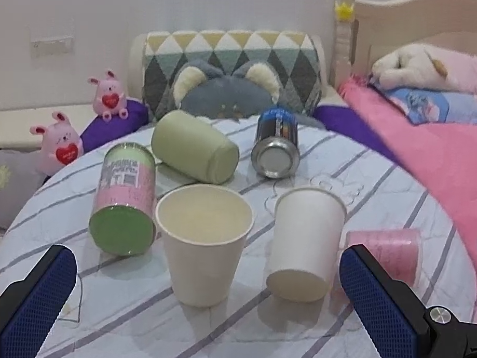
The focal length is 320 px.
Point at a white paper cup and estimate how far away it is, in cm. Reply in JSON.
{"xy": [205, 222], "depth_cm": 26.5}
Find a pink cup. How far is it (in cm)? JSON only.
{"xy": [395, 248], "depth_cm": 22.2}
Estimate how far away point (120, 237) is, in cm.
29.0
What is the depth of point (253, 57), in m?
1.125
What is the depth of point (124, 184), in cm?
30.6
